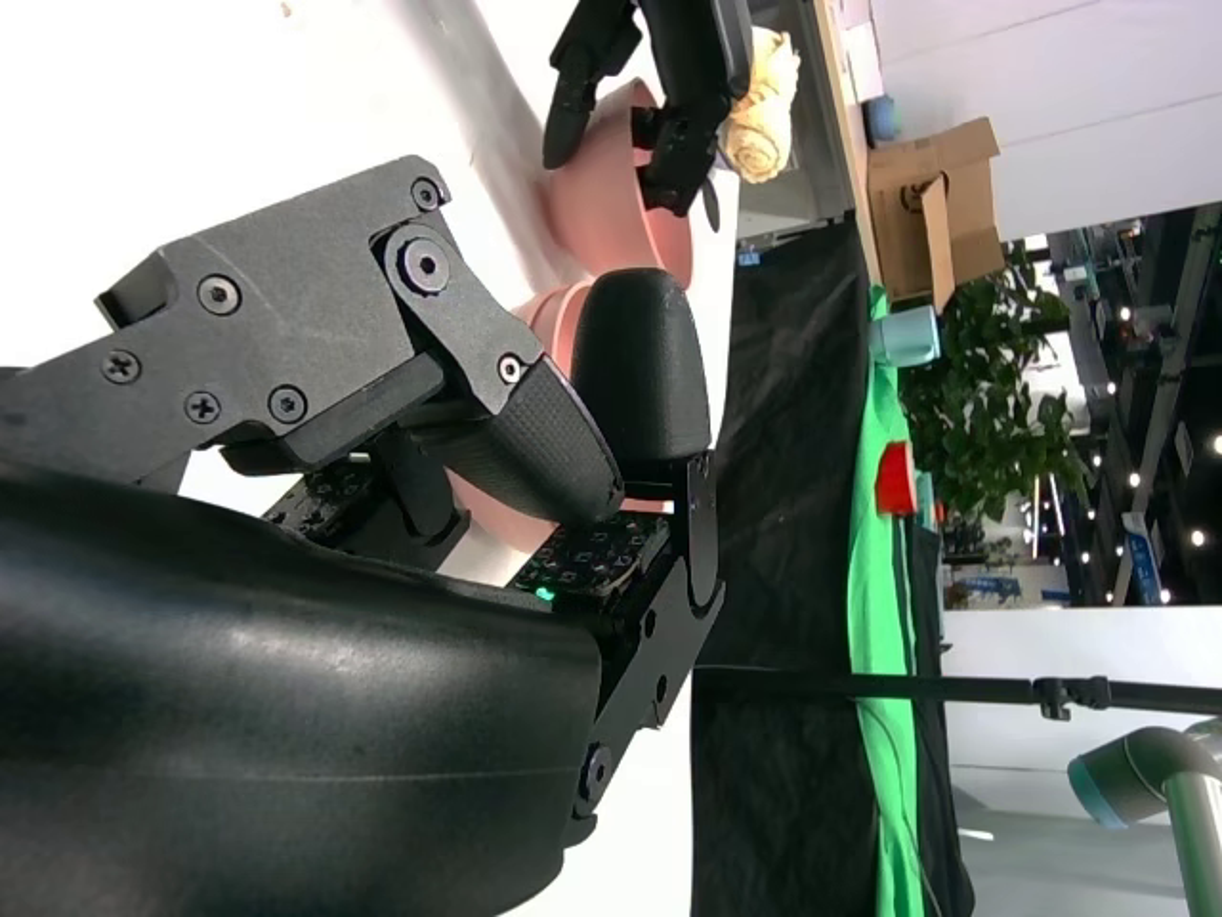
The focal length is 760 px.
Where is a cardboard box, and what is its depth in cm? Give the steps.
Location: (930, 186)
Edge pixels: (928, 138), (950, 293)
Apparent size = sqrt((950 - 928)^2 + (293 - 138)^2) = 157 px
True size ≈ 36.0 cm
Distance = focal length * true size / apparent size = 760 * 36.0 / 157 = 174.3 cm
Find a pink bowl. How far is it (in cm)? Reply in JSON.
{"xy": [600, 218], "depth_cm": 38.3}
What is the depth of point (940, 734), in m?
1.213
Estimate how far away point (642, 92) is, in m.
0.382
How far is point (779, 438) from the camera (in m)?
0.949
